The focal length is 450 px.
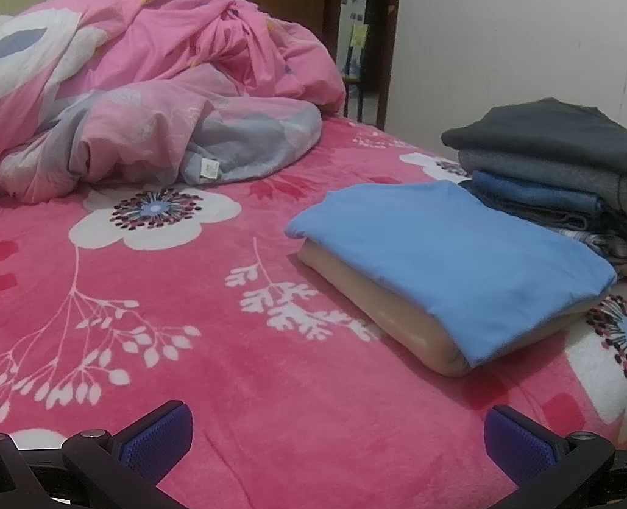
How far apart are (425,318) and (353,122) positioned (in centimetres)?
92.7

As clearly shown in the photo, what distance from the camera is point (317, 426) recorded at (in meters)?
0.28

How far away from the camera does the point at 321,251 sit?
0.44 m

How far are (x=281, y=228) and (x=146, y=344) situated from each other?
26.2cm

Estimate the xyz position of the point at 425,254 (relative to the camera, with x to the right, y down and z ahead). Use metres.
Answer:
(0.091, -0.001, 0.365)

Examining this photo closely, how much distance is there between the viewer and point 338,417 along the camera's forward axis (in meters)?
0.29

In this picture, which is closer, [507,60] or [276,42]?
[276,42]

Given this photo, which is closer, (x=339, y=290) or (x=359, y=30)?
(x=339, y=290)

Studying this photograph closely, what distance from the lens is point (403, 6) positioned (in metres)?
1.95

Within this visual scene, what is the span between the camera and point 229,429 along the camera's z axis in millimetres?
279

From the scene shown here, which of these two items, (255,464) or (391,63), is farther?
(391,63)

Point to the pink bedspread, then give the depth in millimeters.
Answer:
(154,326), 379 millimeters

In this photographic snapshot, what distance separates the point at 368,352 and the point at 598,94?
1341 millimetres

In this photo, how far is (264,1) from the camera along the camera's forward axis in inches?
87.07

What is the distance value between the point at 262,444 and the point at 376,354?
12.5 centimetres

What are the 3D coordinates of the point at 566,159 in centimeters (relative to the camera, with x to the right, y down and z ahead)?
(27.7, -11.2, 44.4)

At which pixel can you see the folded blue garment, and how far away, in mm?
[448, 259], 357 mm

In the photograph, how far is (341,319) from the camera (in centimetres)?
39.6

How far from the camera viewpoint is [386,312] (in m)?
0.35
